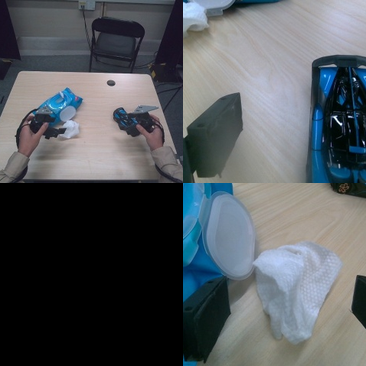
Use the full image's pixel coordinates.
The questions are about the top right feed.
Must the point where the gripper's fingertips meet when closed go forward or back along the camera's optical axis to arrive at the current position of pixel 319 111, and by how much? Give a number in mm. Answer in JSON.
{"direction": "forward", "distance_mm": 22}

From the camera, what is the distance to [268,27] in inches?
9.66

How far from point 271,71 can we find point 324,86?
7.6 centimetres

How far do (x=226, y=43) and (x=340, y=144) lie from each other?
0.198 meters

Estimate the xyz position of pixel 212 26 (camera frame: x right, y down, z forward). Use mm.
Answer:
(-95, -101, 265)

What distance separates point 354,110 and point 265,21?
0.196 m

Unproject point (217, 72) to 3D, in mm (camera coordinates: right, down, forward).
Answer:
(-69, -24, 210)

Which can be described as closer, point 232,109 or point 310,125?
point 232,109

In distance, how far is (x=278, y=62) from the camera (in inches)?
8.07

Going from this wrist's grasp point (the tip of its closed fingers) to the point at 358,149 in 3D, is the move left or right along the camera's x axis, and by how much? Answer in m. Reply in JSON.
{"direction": "right", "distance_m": 0.036}

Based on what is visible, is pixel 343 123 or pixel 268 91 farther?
pixel 268 91

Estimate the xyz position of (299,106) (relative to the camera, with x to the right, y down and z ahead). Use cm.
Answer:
(2.6, 1.5, 16.8)

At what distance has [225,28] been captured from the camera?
0.846ft

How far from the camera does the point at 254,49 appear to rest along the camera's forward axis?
22.3 centimetres

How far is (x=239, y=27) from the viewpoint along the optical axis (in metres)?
0.256

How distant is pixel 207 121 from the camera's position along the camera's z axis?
70mm

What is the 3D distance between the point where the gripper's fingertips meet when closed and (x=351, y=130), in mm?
42

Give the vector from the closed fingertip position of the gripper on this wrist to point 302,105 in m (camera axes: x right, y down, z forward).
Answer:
(0.010, 0.008, 0.056)

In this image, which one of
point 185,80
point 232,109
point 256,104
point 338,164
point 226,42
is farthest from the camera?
point 226,42

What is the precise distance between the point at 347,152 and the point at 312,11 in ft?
0.724

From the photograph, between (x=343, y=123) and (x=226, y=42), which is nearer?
(x=343, y=123)

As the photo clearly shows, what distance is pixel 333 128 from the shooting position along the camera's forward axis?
120mm

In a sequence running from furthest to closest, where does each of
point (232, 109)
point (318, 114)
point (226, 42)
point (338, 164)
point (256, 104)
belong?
point (226, 42) > point (256, 104) > point (318, 114) > point (338, 164) > point (232, 109)

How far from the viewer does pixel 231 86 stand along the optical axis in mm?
194

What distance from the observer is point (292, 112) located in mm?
165

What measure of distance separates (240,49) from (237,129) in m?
0.158

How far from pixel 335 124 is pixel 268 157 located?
0.065 meters
